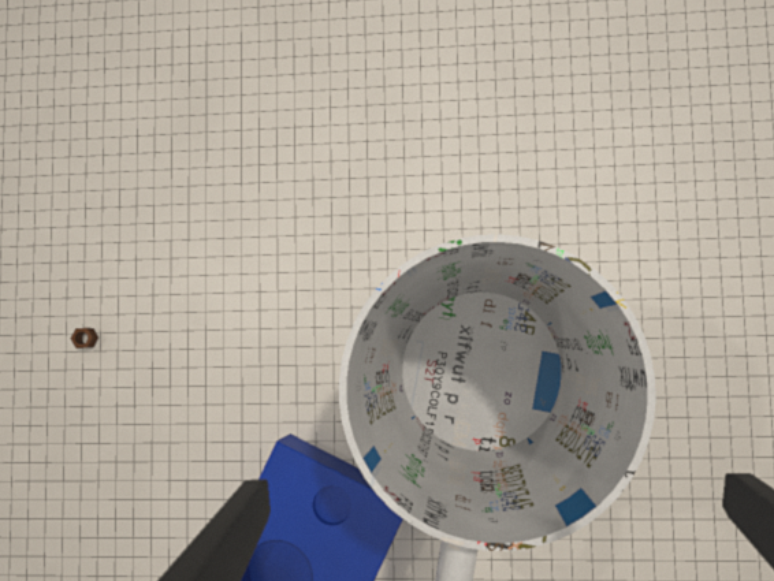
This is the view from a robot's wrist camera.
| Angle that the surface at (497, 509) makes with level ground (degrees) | 89 |
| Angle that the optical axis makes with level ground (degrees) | 80 |
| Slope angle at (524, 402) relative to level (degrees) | 0 |
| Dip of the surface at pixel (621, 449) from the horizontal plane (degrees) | 90 |
